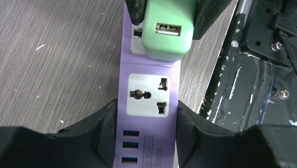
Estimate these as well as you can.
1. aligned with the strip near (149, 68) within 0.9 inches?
no
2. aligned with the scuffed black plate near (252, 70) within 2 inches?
no
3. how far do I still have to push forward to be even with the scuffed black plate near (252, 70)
about 1.6 inches
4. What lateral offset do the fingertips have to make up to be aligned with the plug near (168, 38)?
0.5 inches right
